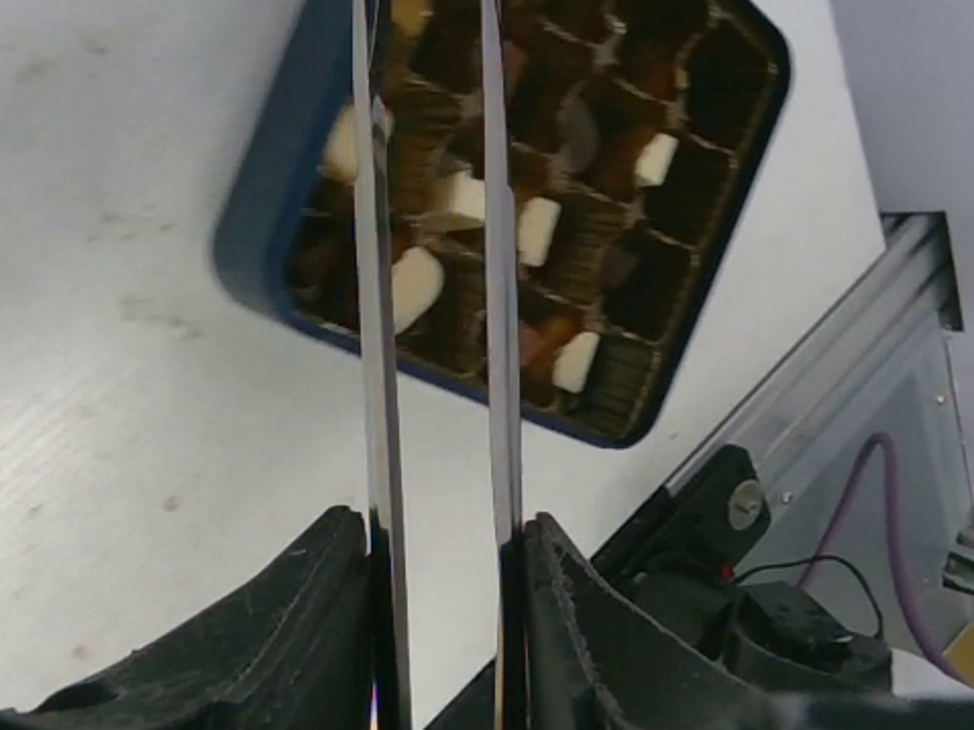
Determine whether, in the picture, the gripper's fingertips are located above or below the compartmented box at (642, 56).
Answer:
below
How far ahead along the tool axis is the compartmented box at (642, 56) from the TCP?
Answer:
25.4 centimetres
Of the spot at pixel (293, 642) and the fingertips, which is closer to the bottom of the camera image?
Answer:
the spot at pixel (293, 642)
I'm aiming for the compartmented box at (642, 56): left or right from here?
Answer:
right
